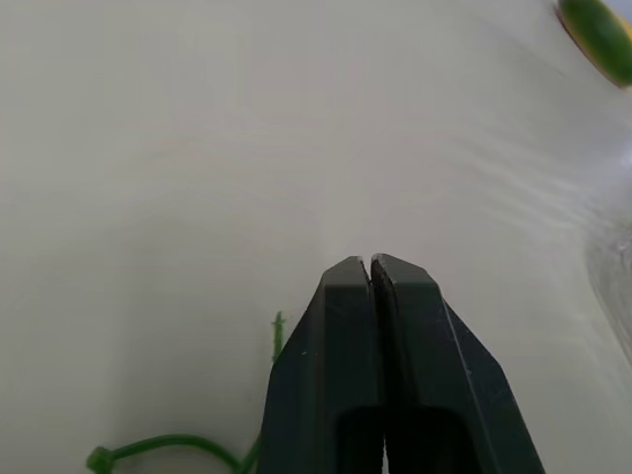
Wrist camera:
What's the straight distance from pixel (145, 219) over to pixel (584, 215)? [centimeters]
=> 23.5 centimeters
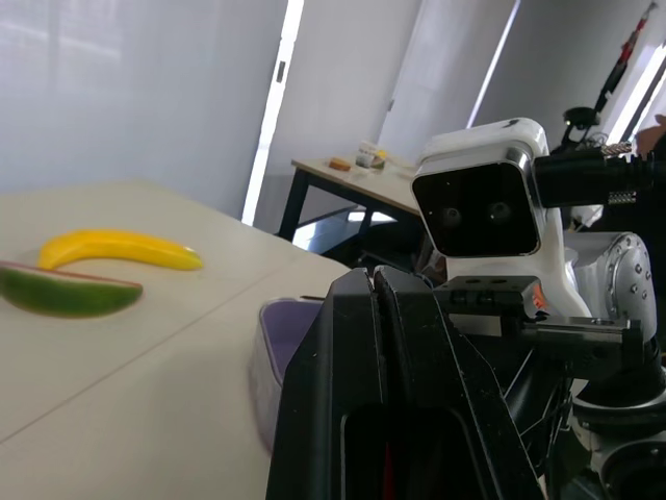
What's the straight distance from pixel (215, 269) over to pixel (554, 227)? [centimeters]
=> 49.1 centimeters
